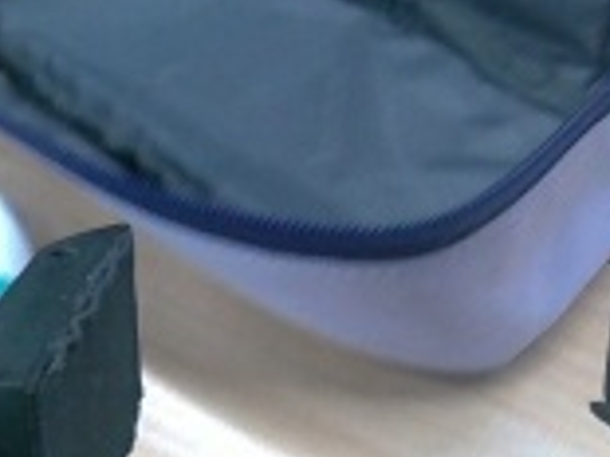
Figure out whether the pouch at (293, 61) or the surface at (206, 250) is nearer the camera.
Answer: the surface at (206, 250)
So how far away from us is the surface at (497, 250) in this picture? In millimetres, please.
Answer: 152 millimetres
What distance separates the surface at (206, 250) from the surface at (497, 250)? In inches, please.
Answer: 2.1 inches
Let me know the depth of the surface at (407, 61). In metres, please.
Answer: 0.235 metres
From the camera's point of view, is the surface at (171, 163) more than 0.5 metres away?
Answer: no
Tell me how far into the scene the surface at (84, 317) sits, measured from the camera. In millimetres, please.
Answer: 79 millimetres
